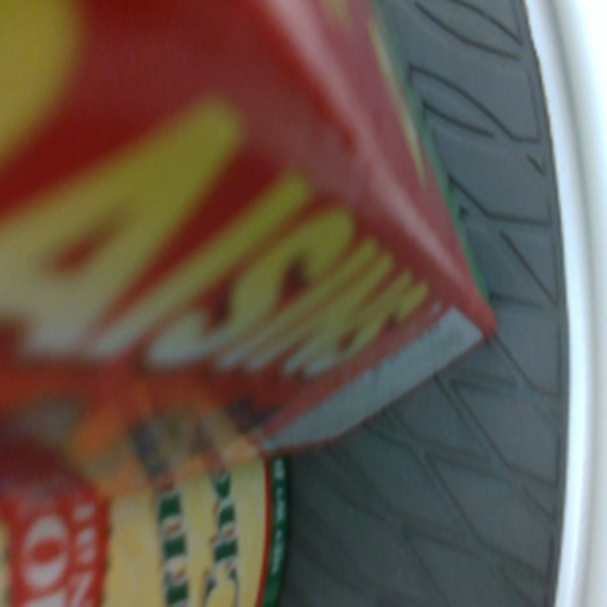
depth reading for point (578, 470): 4.4 inches
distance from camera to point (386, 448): 4.9 inches
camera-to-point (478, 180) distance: 4.7 inches
